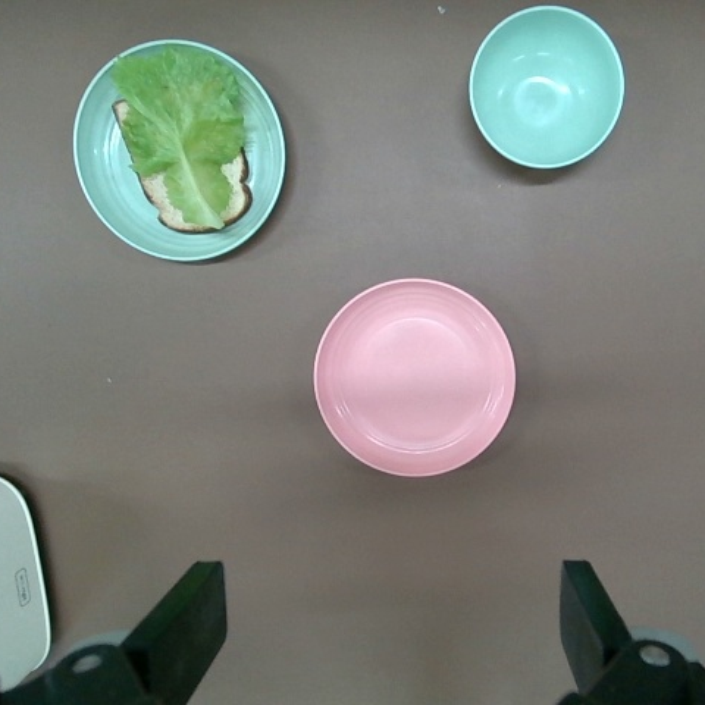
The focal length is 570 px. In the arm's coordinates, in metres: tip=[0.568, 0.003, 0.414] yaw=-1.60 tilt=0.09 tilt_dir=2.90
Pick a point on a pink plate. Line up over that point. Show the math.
Pink plate: at (414, 360)
Going straight down, the gripper lands at: (428, 347)
Gap right in the picture ≈ -0.015 m
Gap up in the picture ≈ -0.013 m
Picture right, in the arm's axes = (cos(yaw), sin(yaw)) = (cos(-1.60), sin(-1.60)) = (-0.029, -1.000)
Picture up, in the arm's axes = (-sin(yaw), cos(yaw)) = (1.000, -0.029)
Move = gap right · picture right + gap up · picture up = -0.015 · (-0.029, -1.000) + (-0.013) · (1.000, -0.029) = (-0.013, 0.015) m
Target = tip + move = (0.568, 0.003) + (-0.013, 0.015) = (0.555, 0.018) m
Distance to move = √((-0.013)² + 0.015²) = 0.01985 m
Lined up before the move (within 0.02 m)? 0.01985 < 0.02, so yes
